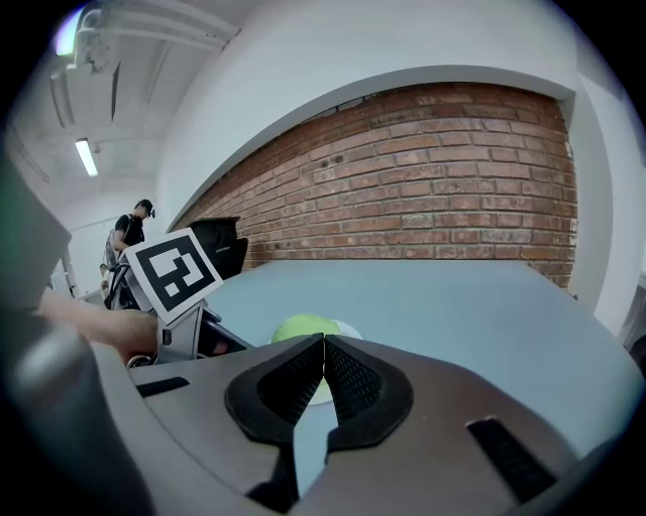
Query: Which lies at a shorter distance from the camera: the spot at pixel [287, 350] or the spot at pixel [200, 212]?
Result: the spot at pixel [287, 350]
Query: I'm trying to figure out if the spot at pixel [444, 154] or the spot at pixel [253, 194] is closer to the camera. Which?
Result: the spot at pixel [444, 154]
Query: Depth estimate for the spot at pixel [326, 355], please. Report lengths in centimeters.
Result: about 9.8 centimetres
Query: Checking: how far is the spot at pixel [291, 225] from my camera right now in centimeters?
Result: about 77.3 centimetres
